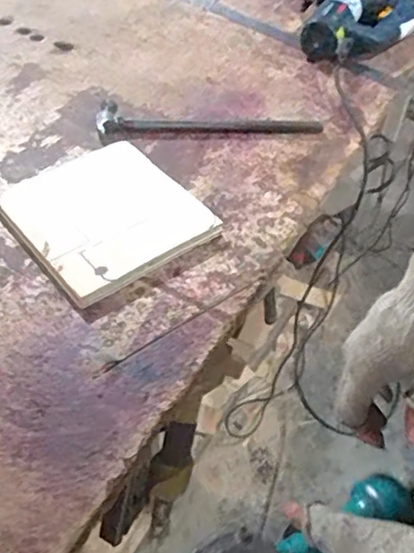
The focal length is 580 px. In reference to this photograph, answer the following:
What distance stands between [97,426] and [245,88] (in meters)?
0.545

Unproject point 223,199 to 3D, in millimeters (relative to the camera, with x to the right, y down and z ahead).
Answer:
(19, -90, 682)

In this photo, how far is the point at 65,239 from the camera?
24.06 inches

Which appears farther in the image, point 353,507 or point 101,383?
point 101,383

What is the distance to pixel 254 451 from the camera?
1.255 m

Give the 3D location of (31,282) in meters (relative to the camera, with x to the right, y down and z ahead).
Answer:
(-0.175, 0.006, 0.594)

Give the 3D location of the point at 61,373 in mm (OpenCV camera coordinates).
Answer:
(-129, 86, 525)

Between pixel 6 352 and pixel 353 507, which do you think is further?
pixel 6 352

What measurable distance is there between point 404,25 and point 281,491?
91.5 centimetres

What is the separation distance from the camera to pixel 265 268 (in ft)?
2.004

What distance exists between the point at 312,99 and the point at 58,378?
1.770 feet

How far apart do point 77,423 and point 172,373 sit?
9.1cm

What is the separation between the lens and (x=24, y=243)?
0.615 metres

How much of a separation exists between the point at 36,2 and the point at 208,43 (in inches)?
11.95

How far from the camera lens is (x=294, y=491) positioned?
120.4 centimetres

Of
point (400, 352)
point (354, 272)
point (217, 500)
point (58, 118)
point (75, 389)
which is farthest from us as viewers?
point (354, 272)

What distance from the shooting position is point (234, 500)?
1182 millimetres

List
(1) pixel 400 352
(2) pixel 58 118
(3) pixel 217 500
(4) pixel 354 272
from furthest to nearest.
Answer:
1. (4) pixel 354 272
2. (3) pixel 217 500
3. (2) pixel 58 118
4. (1) pixel 400 352

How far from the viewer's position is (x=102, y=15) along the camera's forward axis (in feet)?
3.097

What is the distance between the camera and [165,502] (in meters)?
0.691

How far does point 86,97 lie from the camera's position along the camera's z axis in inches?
31.55

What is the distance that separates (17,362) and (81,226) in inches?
6.50

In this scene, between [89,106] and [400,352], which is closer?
[400,352]
